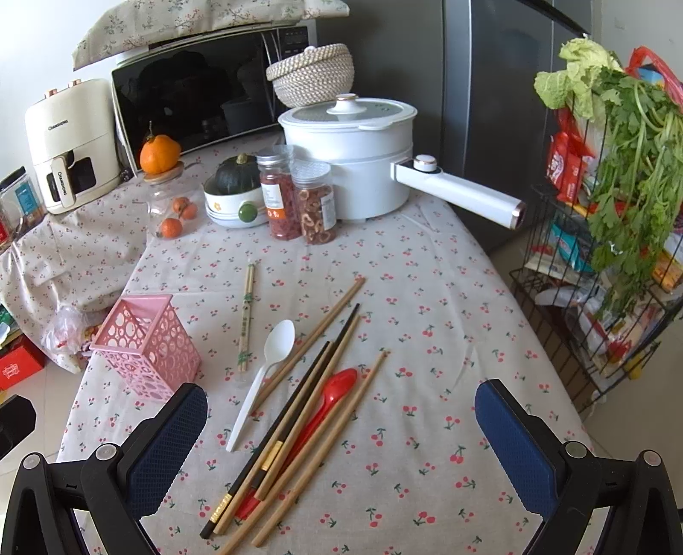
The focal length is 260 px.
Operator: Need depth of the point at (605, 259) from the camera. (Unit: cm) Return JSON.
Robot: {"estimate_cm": 25.4}
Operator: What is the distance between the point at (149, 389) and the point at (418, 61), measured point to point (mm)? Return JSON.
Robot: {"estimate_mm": 777}
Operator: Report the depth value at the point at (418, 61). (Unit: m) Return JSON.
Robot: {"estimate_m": 0.566}
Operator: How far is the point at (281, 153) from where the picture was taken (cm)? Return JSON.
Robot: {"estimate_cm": 42.9}
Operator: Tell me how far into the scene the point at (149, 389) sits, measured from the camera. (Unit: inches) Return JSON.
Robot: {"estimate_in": 11.0}
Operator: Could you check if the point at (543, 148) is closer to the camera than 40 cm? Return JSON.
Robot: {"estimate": false}
